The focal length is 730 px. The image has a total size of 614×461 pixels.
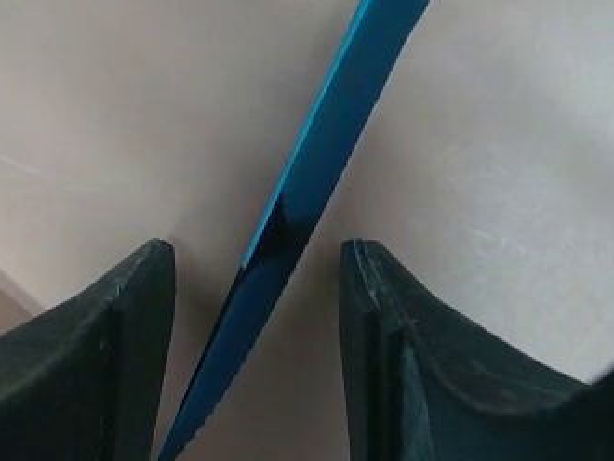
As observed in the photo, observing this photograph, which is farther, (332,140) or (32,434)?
(332,140)

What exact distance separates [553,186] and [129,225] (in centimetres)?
8.9

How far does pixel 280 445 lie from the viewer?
0.160 meters

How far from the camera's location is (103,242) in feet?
0.520

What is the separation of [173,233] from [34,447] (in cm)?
9.1

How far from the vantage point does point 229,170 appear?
155 mm

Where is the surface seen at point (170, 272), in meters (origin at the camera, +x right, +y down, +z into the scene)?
(-0.027, 0.008, 0.147)

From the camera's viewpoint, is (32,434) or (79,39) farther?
(79,39)

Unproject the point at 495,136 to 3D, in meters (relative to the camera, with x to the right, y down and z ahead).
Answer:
(0.039, -0.019, 0.150)

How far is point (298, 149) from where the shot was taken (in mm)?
152

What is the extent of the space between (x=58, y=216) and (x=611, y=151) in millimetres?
117

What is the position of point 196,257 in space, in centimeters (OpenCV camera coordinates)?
(-2.4, 0.6, 15.7)

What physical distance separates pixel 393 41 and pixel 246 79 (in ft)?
0.104

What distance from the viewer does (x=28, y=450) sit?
0.218 ft

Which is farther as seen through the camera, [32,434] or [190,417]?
[190,417]

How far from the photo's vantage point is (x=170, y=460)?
0.159 m

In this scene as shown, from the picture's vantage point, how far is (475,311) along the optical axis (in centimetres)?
15.4

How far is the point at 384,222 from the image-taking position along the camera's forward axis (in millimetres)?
154

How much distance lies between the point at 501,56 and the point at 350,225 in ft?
0.154

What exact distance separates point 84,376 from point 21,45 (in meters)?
0.099

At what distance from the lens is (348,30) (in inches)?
5.92
